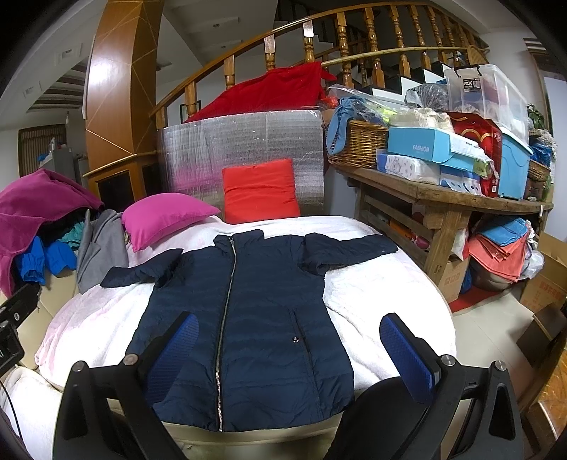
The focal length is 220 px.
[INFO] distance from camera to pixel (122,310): 0.480 m
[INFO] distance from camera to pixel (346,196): 1.371 m
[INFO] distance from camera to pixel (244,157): 1.188 m
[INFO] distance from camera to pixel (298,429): 0.276 m
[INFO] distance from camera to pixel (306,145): 1.166 m
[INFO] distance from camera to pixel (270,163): 1.185 m
